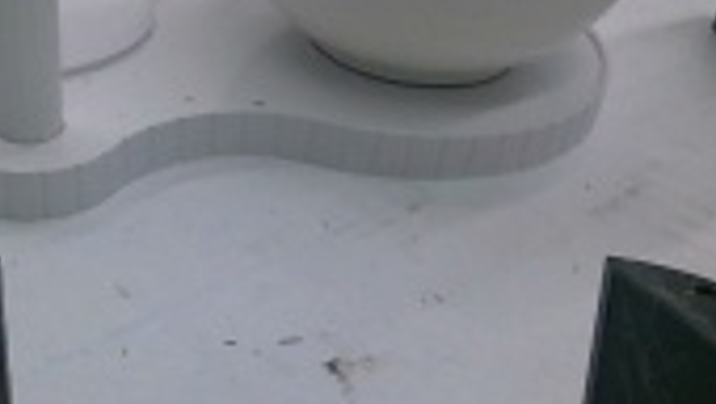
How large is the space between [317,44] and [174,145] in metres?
0.065

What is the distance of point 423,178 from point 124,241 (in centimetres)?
9.9

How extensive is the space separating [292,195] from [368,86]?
0.054m

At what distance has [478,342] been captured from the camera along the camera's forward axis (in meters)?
0.236

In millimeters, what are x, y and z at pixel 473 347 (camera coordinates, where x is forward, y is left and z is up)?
(234, -28, -37)

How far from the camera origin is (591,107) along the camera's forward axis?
0.333 metres

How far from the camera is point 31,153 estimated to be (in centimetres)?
24.9

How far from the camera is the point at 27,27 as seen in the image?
239 mm

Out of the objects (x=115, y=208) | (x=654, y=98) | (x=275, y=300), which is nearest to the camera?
(x=275, y=300)

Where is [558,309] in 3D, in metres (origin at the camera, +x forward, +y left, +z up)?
(0.253, -0.052, -0.029)

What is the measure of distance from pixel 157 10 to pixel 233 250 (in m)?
0.128

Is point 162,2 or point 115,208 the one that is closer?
point 115,208

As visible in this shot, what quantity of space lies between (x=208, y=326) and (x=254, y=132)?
0.083 meters

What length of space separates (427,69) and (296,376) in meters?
0.124

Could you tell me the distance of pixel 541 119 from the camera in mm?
312

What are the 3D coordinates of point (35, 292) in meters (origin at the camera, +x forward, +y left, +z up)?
(0.223, 0.082, -0.023)

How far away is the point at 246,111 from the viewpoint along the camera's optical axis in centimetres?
28.5

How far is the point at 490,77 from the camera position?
316 mm

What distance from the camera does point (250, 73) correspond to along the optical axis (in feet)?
1.005

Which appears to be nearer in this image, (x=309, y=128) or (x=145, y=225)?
(x=145, y=225)

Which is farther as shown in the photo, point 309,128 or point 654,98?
point 654,98

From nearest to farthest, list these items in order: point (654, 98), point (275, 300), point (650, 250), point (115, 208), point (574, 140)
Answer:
point (275, 300) → point (115, 208) → point (650, 250) → point (574, 140) → point (654, 98)

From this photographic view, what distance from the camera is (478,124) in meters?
0.301
